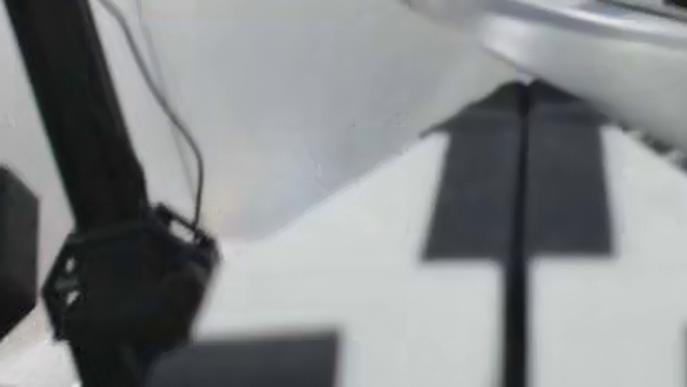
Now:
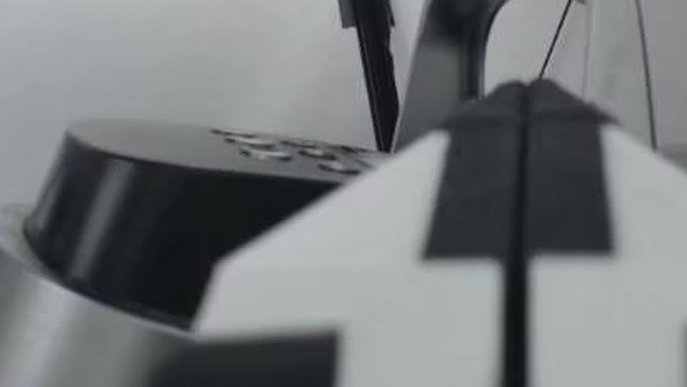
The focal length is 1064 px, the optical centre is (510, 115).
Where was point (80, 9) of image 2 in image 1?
out of view
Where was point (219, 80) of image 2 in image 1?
out of view
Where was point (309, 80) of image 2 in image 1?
out of view
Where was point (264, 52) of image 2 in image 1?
out of view
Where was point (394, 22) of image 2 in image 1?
out of view
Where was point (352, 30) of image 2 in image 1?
out of view
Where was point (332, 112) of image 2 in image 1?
out of view
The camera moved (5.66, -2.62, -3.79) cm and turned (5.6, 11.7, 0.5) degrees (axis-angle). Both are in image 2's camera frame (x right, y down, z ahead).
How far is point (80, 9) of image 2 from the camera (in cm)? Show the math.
In image 1: out of view, so can't triangulate
Depth by eye ≈ 82.2 cm
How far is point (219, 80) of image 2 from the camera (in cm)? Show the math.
In image 1: out of view, so can't triangulate
Depth by eye ≈ 84.8 cm
